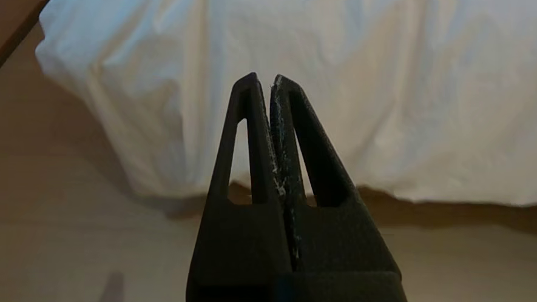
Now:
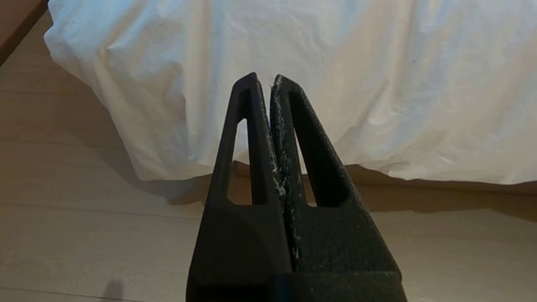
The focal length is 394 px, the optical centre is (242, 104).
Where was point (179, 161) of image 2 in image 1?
[177, 179]
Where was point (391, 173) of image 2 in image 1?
[397, 194]
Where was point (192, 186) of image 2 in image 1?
[190, 201]
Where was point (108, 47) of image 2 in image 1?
[102, 63]
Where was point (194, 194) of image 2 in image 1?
[193, 207]
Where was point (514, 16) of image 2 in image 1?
[529, 33]
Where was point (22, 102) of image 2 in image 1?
[16, 112]
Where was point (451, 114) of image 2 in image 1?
[462, 135]
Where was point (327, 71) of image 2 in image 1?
[332, 91]
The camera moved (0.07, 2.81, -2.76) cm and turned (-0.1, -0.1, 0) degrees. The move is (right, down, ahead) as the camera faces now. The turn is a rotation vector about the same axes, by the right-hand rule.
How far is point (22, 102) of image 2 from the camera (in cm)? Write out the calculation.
Match in image 1: (16, 112)
Lens distortion: small
Corrected for the turn = (16, 112) rotated by (0.1, 0.1, 0) degrees = (17, 111)
Disparity in y = 111 - 102 = 9 px, too small to triangulate
Depth ≈ 124.6 cm
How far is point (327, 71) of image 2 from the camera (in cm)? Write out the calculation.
Match in image 1: (332, 91)
Lens distortion: small
Corrected for the turn = (332, 91) rotated by (0.1, 0.1, 0) degrees = (333, 90)
Disparity in y = 90 - 71 = 19 px
Pixels from centre = 90 - 104 = -14 px
Depth = (focal length × move down - pixels from centre × move ahead) / disparity = (394 × 2.81 - (-14) × (-2.76)) / 19 = (1107.14 - 38.64) / 19 = 1068.5 / 19 = 56.2 cm
